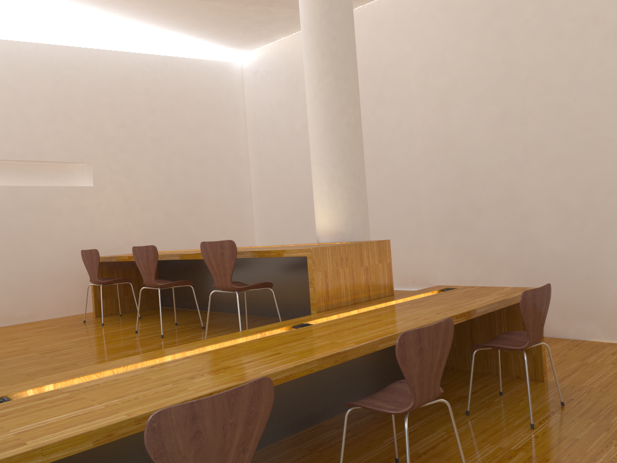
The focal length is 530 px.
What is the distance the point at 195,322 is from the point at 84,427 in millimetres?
3167

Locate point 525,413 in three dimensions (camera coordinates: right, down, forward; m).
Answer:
(1.19, 0.99, 2.92)

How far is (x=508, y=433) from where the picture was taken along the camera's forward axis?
2.67 metres

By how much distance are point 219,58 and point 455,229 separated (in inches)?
164

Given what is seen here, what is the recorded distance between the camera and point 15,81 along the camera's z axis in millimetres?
5421

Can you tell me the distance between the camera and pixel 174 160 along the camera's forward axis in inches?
262

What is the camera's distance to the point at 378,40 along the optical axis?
5.81 meters

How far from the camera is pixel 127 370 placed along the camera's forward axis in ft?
6.96

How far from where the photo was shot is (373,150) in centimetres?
594

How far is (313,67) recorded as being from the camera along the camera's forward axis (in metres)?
4.12

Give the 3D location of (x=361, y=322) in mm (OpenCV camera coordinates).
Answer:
(264, 458, 2678)

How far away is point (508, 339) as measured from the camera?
10.1 ft

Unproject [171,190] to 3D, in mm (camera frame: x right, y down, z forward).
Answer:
(-1695, -503, 6608)

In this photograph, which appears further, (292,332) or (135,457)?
(292,332)

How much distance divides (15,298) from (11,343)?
1256 millimetres

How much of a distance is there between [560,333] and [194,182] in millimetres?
4527

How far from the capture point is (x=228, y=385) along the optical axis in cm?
173

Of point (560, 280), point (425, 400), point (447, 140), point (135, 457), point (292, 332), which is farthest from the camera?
point (447, 140)

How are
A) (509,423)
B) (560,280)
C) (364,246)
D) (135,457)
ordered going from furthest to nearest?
1. (560,280)
2. (364,246)
3. (509,423)
4. (135,457)

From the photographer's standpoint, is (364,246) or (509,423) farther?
(364,246)

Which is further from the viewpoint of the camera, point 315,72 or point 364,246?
point 315,72

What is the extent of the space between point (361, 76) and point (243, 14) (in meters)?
1.50

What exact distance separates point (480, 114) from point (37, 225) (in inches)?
179
